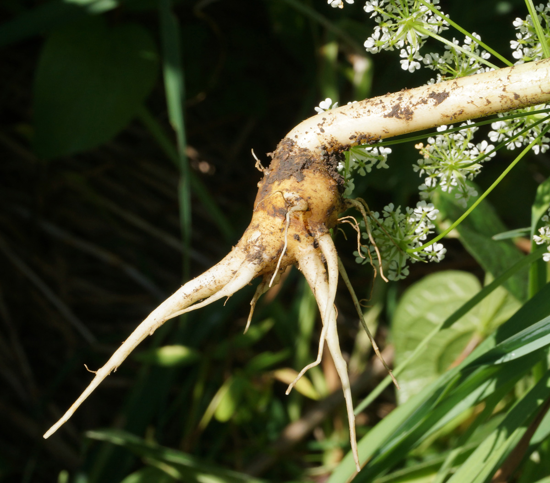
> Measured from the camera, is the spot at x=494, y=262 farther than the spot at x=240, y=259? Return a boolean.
true
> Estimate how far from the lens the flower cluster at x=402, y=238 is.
13.1 cm
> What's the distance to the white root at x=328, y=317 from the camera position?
12.9 cm
